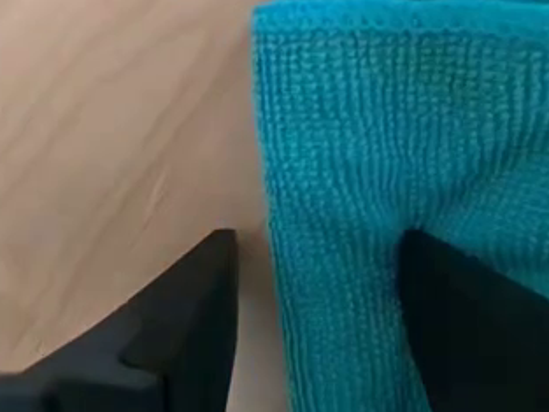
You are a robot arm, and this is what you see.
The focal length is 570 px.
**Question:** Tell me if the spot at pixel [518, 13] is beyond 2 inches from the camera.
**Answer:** yes

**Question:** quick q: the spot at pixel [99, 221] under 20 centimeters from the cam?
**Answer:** yes

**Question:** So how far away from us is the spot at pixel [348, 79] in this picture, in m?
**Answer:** approximately 0.092 meters

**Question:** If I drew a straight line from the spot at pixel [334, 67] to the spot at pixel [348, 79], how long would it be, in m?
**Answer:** approximately 0.003 meters

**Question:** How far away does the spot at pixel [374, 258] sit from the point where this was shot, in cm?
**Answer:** approximately 10.1 centimeters

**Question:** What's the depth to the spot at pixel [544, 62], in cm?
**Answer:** approximately 8.9 centimeters

